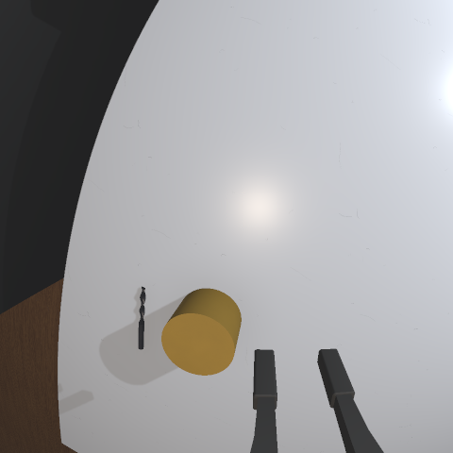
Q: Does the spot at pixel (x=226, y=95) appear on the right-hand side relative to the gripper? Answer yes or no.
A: No.
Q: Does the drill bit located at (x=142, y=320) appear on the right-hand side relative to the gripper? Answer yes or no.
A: No.
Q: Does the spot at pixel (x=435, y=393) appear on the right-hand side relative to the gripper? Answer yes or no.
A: Yes.
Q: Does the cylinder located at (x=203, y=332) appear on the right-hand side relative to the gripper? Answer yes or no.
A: No.
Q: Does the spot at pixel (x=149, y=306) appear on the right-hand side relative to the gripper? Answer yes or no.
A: No.
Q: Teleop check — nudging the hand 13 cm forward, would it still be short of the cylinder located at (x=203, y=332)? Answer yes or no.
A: No.
